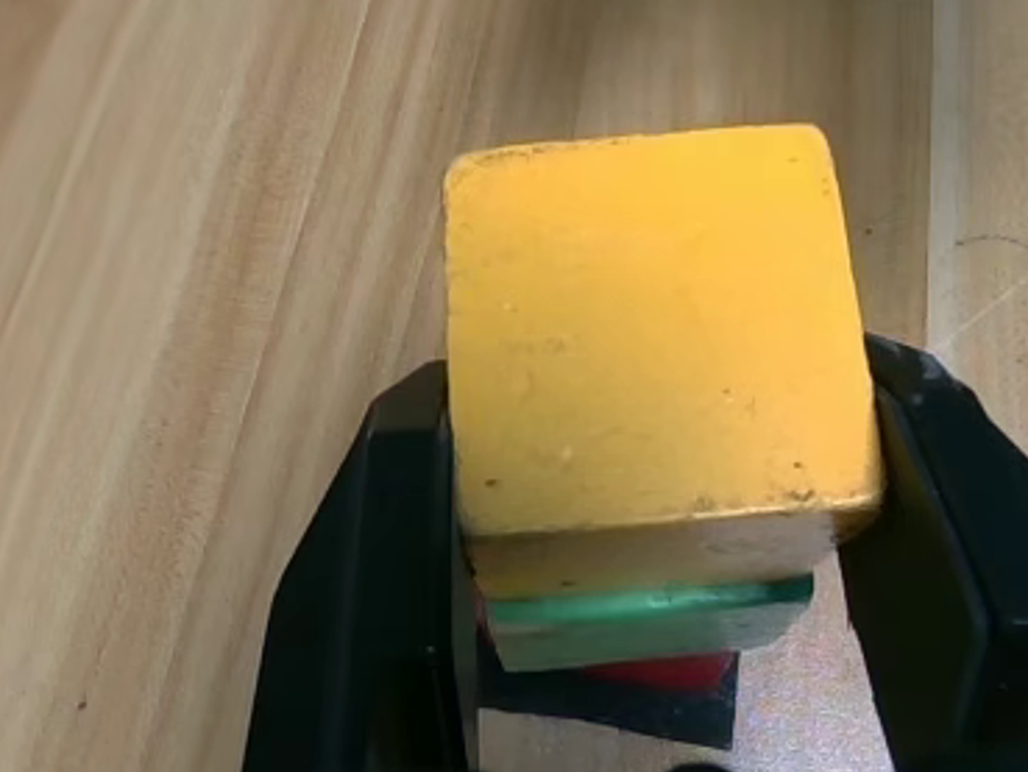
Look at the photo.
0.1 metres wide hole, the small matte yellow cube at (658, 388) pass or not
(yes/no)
yes
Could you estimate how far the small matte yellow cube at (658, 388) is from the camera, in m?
0.106 metres
